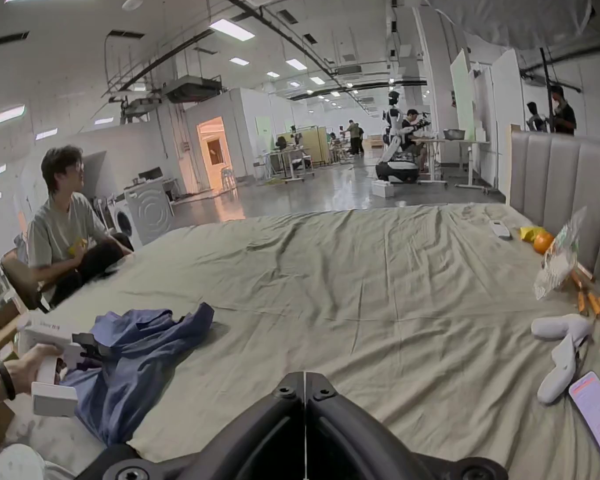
depth of the surface at <308, 195> relative to the surface at <382, 246>, how much more
(in centimetres) No need to be exact. Don't use digits.
Three hundred forty-seven centimetres.
Which one is more distant from the lens: the surface at <400, 140> or the surface at <292, 114>?
The surface at <292, 114>.
How far off is the surface at <198, 110> from whoever took this picture? (in centimetres) No need to be exact. Don't use digits.
Seven hundred six centimetres.
Looking at this photo, what's the depth of the surface at <172, 117>? (in centimetres) No need to be exact. Don't use digits.
Six hundred eighty-seven centimetres.
Would the surface at <141, 138> be more than 1000 centimetres from the camera in this shot? Write 1 for yes and 0 for no.
0
How far apart, point to point, are the surface at <198, 110> and the surface at <400, 140>? (in centimetres) No need to be exact. Don't use digits.
Six hundred forty-four centimetres.
